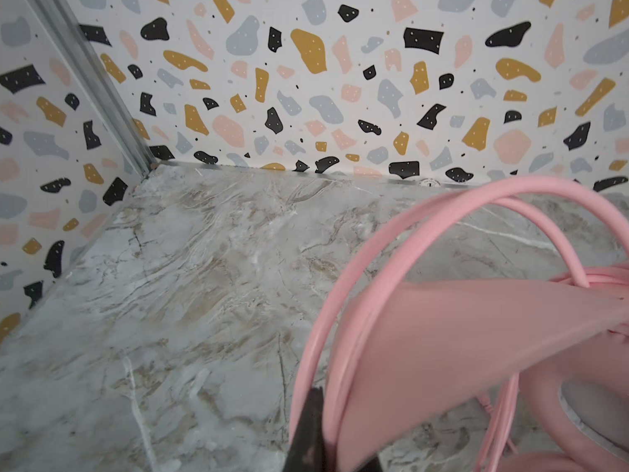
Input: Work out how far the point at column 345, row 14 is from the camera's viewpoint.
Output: Roughly 38.6 cm from the viewpoint.
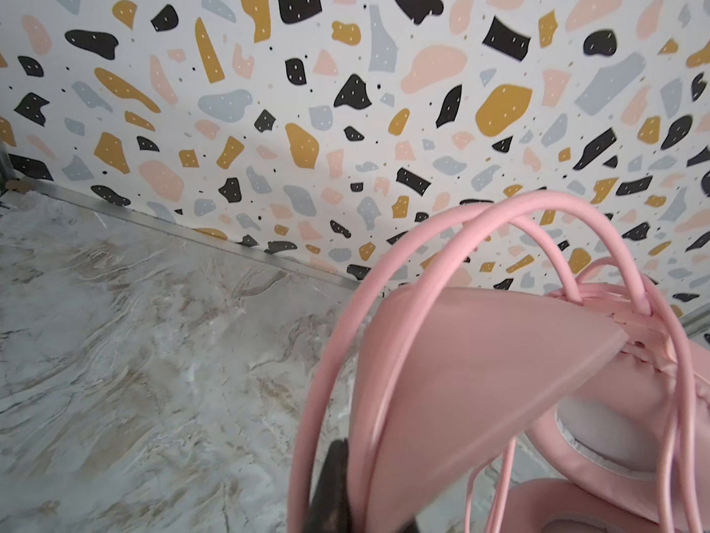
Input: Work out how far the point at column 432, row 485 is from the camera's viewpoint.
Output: Roughly 6.2 cm from the viewpoint.
